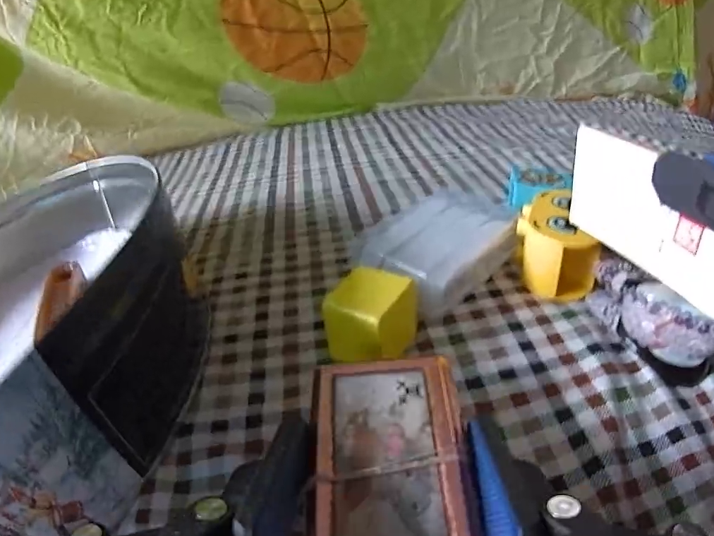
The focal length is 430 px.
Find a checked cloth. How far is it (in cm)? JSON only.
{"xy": [645, 442], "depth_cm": 12.9}
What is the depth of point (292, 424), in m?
0.11
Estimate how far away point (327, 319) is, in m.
0.16
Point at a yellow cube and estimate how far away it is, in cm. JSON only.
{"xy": [367, 315], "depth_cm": 14.9}
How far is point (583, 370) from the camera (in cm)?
15.6
